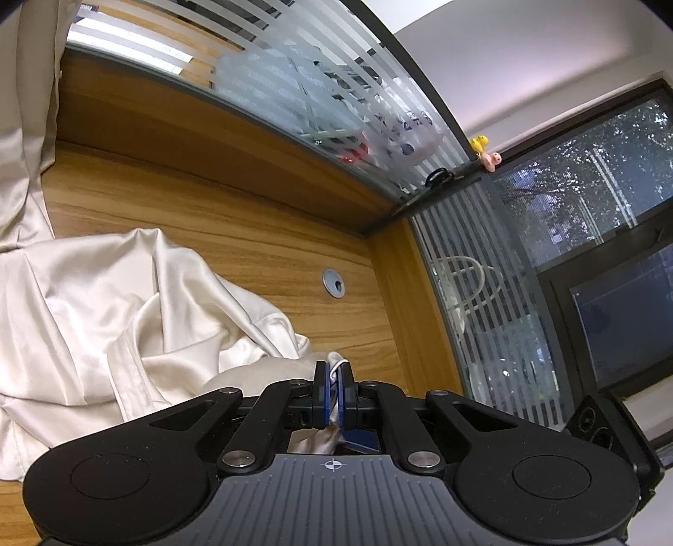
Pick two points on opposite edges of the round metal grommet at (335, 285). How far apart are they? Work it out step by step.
Actual size ≈ 5.5 cm
Opposite edges: (326, 269), (341, 297)
Size in the image = √((341 − 326)² + (297 − 269)²) = 32 px
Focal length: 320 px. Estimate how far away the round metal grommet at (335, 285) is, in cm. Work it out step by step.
Distance = focal length × actual size / size in the image = 320 × 5.5 / 32 = 55.0 cm
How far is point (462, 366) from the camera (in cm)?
55.2
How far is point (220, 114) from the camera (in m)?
0.317
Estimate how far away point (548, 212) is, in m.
1.096
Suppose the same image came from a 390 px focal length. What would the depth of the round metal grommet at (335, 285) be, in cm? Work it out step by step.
Distance = focal length × actual size / size in the image = 390 × 5.5 / 32 = 67.0 cm
